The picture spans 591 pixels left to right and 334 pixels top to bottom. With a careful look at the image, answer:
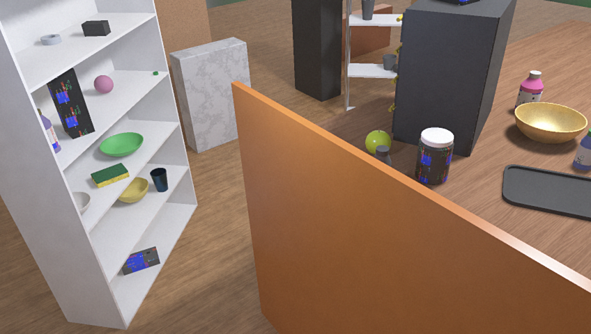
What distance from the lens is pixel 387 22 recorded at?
2447 mm

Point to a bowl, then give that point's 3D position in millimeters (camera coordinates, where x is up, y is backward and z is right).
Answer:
(549, 121), at (132, -1251, 733)

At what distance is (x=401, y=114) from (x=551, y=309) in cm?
69.4

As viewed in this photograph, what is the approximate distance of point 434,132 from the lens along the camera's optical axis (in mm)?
1022

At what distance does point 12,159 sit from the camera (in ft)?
3.90

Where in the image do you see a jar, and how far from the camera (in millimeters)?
(434, 156), 1002 millimeters

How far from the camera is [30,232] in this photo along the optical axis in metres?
1.35

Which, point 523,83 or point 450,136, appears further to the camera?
point 523,83

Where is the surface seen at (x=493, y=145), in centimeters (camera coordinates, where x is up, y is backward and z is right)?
(5.8, -118.9, 54.4)

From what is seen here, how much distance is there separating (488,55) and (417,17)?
188 mm

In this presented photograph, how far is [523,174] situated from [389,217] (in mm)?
491

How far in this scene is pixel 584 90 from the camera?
1449 millimetres

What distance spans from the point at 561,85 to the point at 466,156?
0.63 meters

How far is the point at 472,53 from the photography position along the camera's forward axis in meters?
1.01

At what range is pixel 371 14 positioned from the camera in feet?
8.15

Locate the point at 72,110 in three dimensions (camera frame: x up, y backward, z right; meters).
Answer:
(0.168, -1.285, -0.660)

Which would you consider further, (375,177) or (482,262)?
(375,177)

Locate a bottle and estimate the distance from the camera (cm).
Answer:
[530,89], 127.1 cm

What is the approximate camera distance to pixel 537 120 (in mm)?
1260

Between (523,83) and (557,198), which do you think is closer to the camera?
(557,198)
